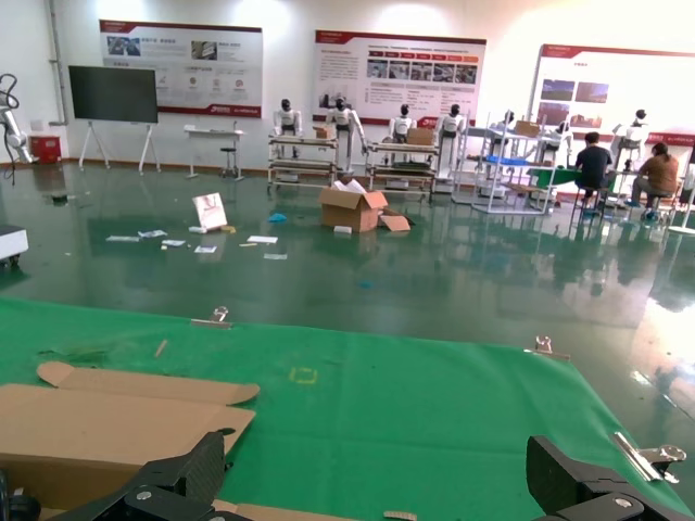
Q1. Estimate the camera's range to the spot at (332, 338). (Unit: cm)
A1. 74.7 cm

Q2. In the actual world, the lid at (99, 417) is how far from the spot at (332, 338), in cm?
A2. 36.8 cm

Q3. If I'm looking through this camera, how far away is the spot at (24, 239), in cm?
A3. 275.2 cm

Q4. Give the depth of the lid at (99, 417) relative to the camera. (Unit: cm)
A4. 50.0 cm

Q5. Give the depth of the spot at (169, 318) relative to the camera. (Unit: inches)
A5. 30.5 in

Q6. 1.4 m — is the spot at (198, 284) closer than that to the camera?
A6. No

